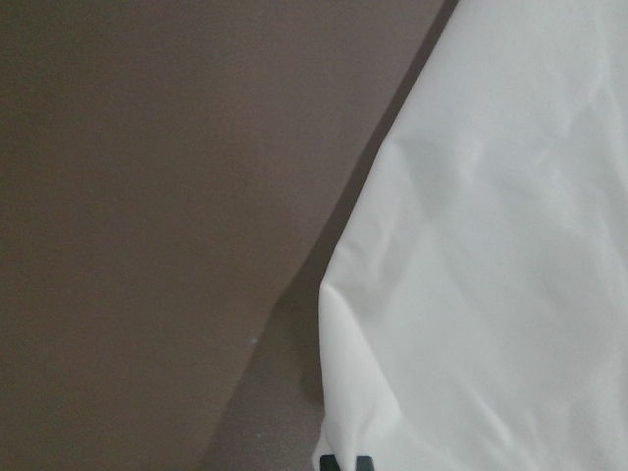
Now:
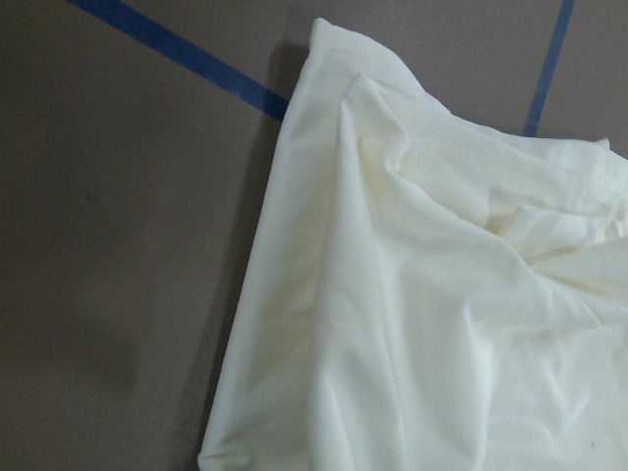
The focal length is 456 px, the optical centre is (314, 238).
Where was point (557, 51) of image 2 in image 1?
out of view
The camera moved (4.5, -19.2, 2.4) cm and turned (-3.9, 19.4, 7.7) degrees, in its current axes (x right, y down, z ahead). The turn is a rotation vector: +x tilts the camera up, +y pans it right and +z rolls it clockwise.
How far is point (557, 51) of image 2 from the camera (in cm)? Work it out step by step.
Match in image 1: out of view, so can't triangulate
Depth ~ 28.0 cm
